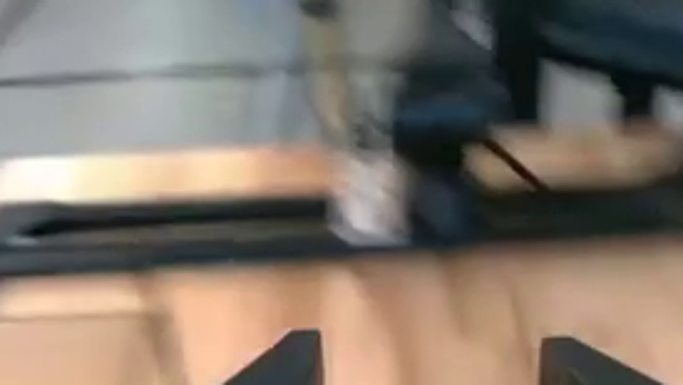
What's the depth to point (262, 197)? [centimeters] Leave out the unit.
69.1
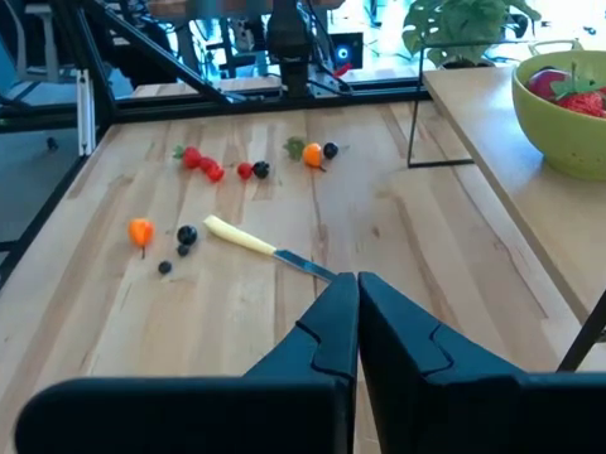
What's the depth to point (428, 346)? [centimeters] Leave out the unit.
6.6
